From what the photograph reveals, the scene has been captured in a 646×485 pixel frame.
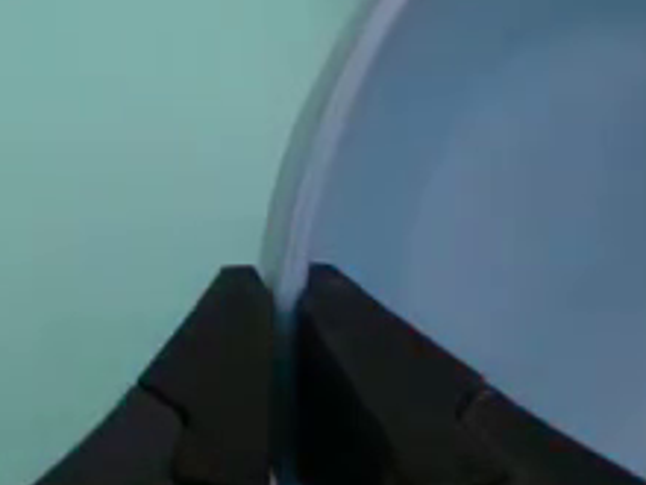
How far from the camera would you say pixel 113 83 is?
28.2 cm

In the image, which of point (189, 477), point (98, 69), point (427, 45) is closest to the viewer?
point (189, 477)

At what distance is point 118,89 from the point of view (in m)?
0.28

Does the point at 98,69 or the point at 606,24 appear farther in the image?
the point at 98,69

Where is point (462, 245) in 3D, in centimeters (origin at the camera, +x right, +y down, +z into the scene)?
(1.9, 0.0, 13.8)

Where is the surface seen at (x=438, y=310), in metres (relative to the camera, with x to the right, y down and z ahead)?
(0.016, 0.009, 0.140)

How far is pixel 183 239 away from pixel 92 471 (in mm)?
220

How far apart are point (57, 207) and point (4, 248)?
0.02 metres

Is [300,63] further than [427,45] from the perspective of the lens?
Yes

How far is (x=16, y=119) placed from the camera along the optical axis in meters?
0.27

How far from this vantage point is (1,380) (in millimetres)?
254

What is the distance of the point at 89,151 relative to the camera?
276mm

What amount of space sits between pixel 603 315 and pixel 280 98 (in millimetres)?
170

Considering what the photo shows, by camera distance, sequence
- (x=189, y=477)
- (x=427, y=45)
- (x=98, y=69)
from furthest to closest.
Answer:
(x=98, y=69) > (x=427, y=45) > (x=189, y=477)

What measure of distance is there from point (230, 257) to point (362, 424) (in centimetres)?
21.1

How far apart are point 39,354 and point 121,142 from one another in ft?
0.22

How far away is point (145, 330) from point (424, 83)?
16.3cm

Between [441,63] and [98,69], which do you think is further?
[98,69]

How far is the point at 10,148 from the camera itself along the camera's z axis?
10.52 inches

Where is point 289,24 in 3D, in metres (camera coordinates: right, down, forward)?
(-0.011, -0.071, 0.306)

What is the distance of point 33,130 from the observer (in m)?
0.27

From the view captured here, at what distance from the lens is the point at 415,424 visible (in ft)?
0.23

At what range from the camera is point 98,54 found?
0.926 feet
